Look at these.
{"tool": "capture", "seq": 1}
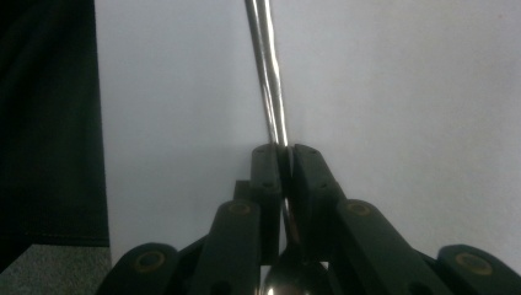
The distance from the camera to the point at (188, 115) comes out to 10.6 centimeters.
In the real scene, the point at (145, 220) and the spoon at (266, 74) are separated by 7.9 centimeters, point to point.
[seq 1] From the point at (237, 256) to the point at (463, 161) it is 11.0 centimeters.
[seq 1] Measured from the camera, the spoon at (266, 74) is 10.4 centimeters away.
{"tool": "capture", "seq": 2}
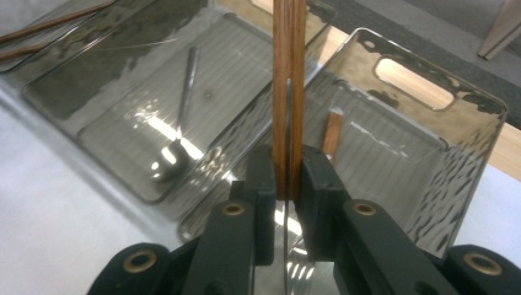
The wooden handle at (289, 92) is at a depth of 8.1 centimeters.
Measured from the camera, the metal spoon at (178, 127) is 29.0 centimeters away.
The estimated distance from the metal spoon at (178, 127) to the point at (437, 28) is 159.8 centimeters.
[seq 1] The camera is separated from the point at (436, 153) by 11.2 centimeters.
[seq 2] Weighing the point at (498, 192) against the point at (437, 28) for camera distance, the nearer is the point at (498, 192).
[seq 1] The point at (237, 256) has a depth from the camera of 5.3 centimeters.
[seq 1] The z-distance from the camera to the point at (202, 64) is 10.3 centimeters.
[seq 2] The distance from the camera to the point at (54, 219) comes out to 24.4 centimeters.
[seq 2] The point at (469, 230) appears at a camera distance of 26.3 centimeters.
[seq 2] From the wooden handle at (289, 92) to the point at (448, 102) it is 26.1 centimeters.
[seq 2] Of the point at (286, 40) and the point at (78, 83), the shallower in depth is the point at (286, 40).
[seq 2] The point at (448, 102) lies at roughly 26.6 centimeters from the camera.
